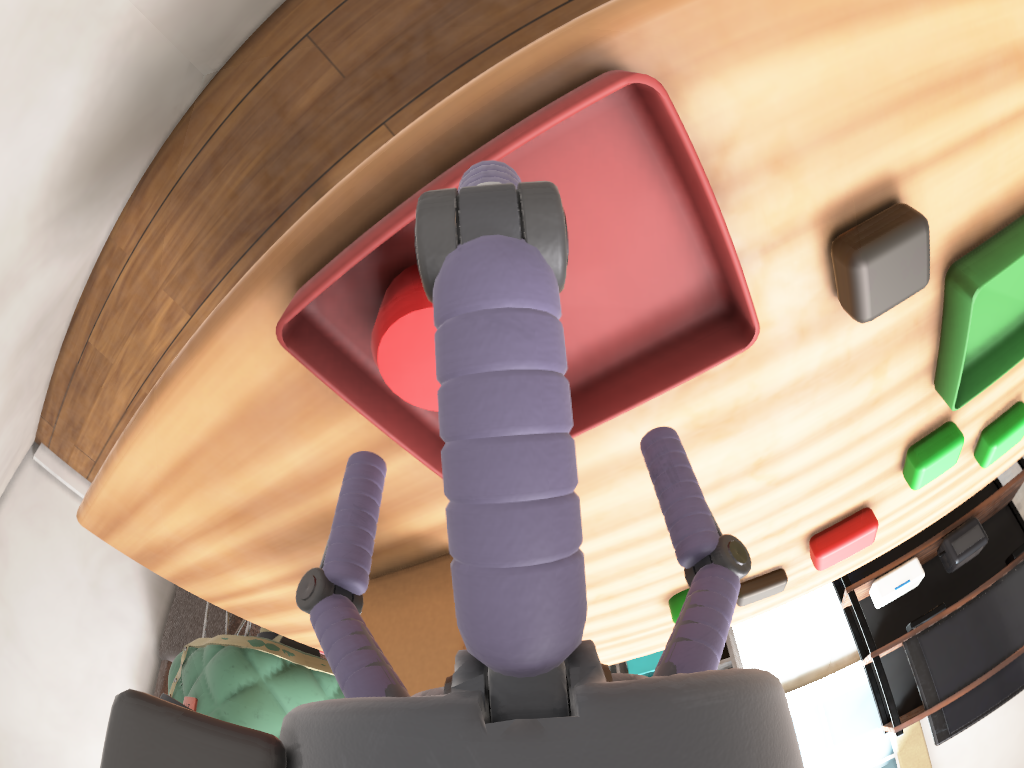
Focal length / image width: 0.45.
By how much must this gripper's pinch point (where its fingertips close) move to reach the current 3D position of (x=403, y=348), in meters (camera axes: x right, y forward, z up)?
(-0.037, 0.024, 0.013)

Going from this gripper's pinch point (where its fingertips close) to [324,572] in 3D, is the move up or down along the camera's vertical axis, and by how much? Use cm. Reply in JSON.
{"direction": "down", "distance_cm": 5.2}

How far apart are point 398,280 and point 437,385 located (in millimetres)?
42

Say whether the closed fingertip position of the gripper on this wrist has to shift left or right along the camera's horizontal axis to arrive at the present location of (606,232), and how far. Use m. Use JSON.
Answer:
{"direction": "right", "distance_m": 0.037}

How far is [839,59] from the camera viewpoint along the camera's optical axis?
0.114 meters

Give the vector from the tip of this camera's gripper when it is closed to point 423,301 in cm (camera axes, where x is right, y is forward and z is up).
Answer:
(-2.8, 1.5, 2.8)

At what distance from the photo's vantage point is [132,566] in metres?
1.727

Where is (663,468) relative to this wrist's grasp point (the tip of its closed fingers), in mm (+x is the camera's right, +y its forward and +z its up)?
(48, 2, -26)

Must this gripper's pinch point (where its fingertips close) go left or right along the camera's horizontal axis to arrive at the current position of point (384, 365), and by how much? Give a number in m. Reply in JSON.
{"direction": "left", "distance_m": 0.045}

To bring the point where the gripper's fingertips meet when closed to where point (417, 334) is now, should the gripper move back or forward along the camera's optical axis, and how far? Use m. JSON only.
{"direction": "forward", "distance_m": 0.020}

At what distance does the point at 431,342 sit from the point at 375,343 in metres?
0.021

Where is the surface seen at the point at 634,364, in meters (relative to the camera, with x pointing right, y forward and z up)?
(0.056, 0.203, 0.009)

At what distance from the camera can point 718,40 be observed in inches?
4.58

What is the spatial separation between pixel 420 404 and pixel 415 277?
4.9cm

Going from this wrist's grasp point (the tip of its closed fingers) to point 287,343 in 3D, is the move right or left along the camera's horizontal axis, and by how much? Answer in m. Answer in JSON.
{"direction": "left", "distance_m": 0.084}

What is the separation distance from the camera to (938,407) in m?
0.257

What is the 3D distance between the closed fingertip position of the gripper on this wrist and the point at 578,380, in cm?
8.6

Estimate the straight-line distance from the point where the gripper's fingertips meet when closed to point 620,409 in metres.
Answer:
0.077

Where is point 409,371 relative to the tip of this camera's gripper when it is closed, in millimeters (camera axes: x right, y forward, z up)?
(-36, 31, 5)

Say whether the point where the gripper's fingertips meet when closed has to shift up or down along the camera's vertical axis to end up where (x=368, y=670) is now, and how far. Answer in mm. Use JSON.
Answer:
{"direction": "down", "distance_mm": 64}
